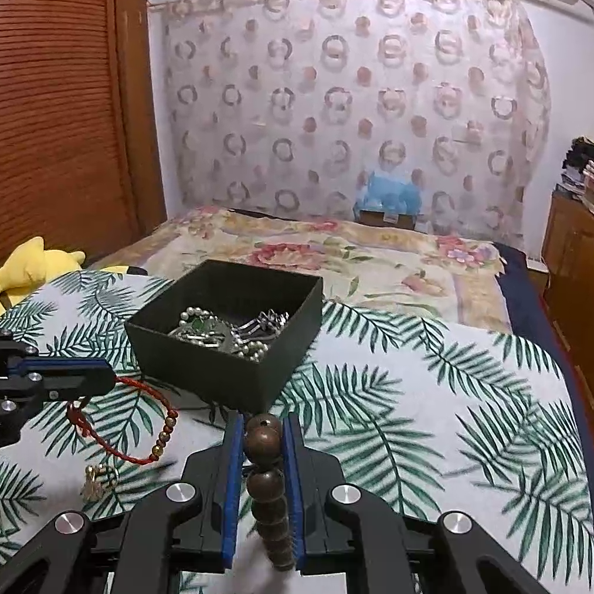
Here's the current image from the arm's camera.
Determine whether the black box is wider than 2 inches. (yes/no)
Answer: yes
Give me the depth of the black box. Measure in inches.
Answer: 14.5
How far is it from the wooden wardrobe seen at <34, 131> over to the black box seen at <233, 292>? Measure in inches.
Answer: 40.8
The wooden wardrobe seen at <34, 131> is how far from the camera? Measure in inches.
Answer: 33.3
